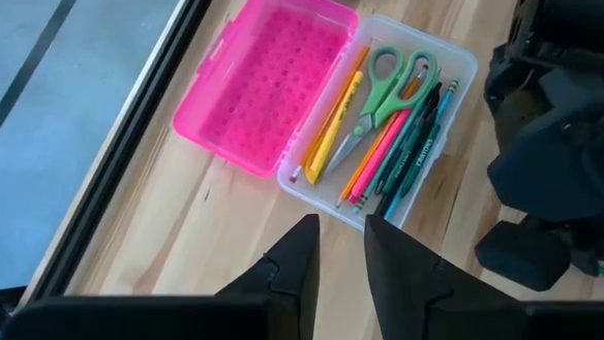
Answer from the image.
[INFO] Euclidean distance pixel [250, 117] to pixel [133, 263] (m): 0.209
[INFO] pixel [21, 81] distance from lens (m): 1.578
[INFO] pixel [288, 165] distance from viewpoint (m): 0.346
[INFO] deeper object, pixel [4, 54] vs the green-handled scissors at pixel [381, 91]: pixel [4, 54]
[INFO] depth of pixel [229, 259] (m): 0.362
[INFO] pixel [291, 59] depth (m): 0.405
